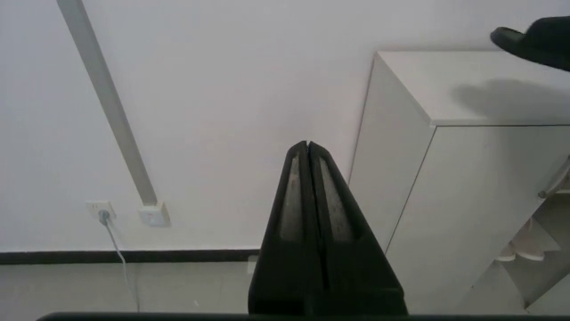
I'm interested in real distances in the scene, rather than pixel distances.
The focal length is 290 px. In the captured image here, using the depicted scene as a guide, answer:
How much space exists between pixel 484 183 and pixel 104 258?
3.038 ft

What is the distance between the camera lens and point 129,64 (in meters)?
0.49

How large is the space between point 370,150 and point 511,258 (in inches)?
14.57

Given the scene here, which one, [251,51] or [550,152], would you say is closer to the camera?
[550,152]

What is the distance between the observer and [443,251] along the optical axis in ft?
1.54

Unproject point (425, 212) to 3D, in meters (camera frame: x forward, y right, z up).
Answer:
(0.397, 0.200, -0.065)

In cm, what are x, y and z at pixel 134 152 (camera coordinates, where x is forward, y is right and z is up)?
(59.0, -30.6, 2.7)

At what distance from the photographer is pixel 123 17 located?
443 millimetres

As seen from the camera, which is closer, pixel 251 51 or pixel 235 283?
pixel 251 51

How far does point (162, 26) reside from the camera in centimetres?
45.3

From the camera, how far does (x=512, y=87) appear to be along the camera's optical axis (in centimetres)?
37.1

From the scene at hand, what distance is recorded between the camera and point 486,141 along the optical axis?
323 mm

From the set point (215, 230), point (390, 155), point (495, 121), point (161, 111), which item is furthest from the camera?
point (215, 230)

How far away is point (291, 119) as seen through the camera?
56.9 cm

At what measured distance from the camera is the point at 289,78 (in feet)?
1.70

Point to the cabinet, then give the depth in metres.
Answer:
(463,178), 0.359 metres

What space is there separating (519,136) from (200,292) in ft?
2.56

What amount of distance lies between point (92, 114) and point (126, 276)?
0.50 metres
